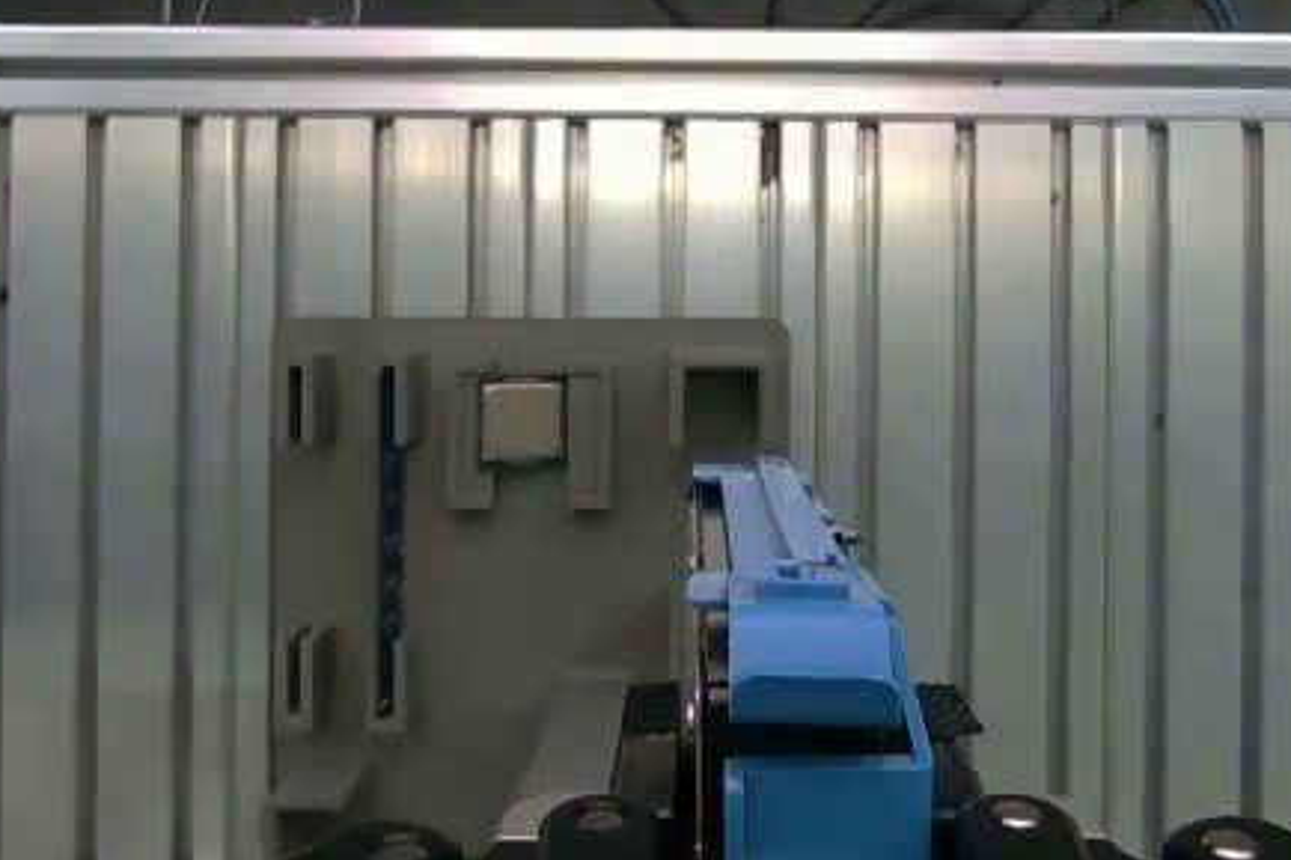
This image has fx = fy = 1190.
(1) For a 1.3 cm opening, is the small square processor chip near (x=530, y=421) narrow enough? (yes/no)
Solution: no
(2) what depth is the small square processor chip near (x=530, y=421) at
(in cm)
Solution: about 46.7 cm
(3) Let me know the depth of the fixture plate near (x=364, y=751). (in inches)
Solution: about 18.6 in
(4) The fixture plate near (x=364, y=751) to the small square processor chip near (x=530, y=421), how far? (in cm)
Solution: about 15.1 cm
